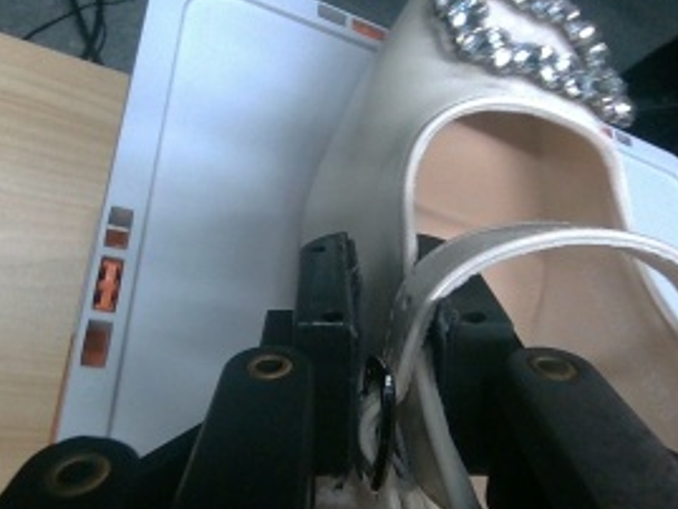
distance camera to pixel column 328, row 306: 0.086 m
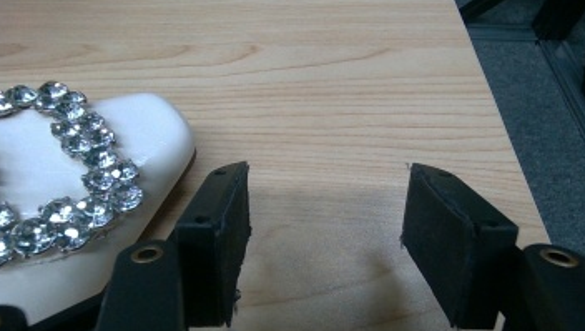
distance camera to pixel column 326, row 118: 0.153 m
